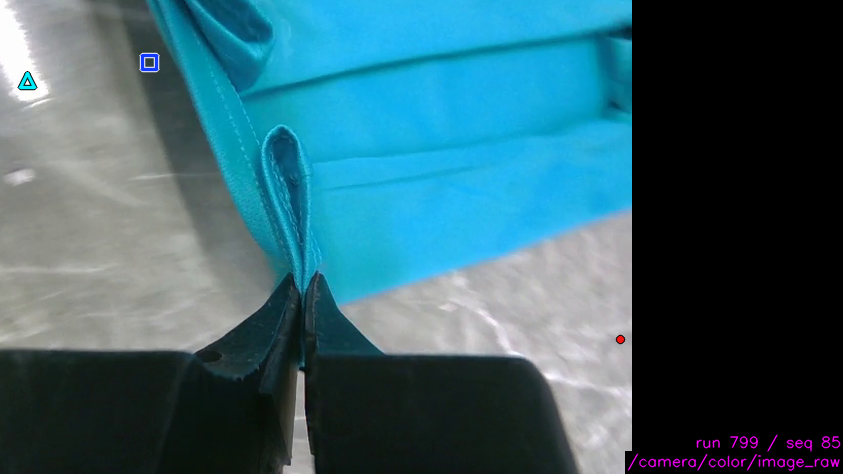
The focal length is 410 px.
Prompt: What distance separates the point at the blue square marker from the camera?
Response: Around 196 millimeters.

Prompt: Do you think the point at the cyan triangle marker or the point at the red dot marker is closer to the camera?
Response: The point at the cyan triangle marker.

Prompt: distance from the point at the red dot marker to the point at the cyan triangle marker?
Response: Around 465 millimeters.

